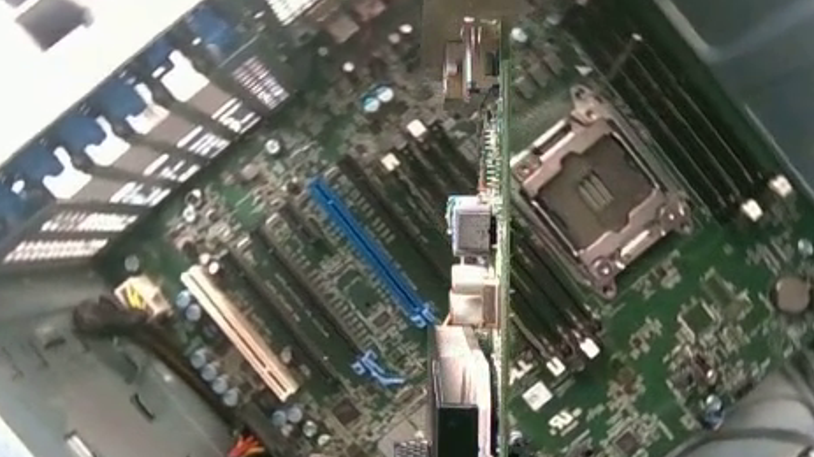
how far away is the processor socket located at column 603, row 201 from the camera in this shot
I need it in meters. approx. 0.379 m
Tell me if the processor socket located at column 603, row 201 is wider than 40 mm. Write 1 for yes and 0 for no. 1
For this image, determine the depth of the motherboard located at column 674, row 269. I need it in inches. approx. 15.0 in
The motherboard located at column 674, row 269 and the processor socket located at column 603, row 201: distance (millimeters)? approx. 55 mm
